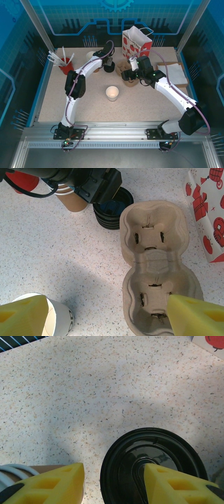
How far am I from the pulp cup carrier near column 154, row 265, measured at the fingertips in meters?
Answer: Roughly 0.14 metres
